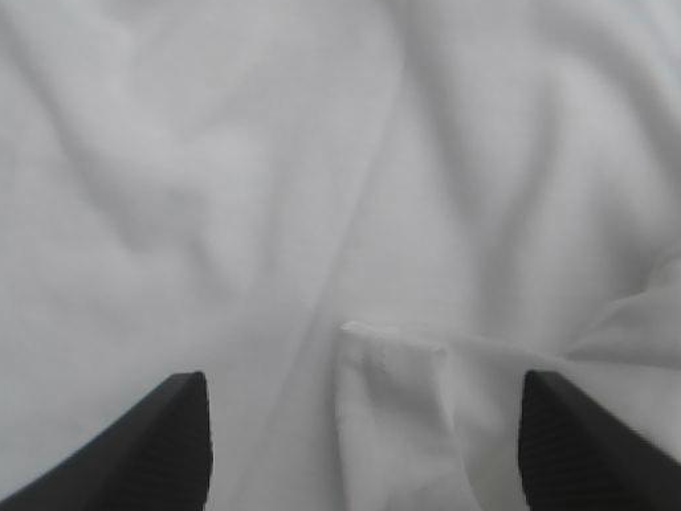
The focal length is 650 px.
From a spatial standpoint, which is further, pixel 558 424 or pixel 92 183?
pixel 92 183

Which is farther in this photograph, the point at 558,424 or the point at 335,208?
the point at 335,208

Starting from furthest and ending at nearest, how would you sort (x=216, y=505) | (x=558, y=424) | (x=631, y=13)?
(x=216, y=505) → (x=631, y=13) → (x=558, y=424)

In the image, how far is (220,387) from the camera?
0.195 metres

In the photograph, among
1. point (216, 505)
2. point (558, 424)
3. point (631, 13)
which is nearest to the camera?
point (558, 424)

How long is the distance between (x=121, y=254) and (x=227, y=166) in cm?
4.6

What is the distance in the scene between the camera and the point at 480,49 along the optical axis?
0.515ft

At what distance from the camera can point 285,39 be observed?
0.182 metres

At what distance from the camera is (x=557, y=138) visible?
153 mm

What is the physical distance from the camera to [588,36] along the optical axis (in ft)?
0.480

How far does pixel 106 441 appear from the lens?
9.4 cm

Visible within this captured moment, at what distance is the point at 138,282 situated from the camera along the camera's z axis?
0.203m

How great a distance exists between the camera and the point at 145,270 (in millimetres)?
202

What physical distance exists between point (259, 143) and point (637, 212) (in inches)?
3.98

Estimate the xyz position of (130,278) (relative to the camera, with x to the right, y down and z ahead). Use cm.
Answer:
(-6.5, 0.7, 20.4)

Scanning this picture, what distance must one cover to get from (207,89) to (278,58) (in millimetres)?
24

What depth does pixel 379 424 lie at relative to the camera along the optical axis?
0.170 meters

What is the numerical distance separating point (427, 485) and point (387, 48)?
0.112m

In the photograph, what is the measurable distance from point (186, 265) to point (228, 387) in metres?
0.038

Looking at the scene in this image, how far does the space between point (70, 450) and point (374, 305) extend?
113 millimetres

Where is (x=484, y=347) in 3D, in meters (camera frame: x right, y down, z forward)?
(0.035, 0.023, 0.161)

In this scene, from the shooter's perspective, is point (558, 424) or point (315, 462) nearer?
point (558, 424)

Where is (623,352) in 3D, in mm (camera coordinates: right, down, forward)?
(59, 20, 136)
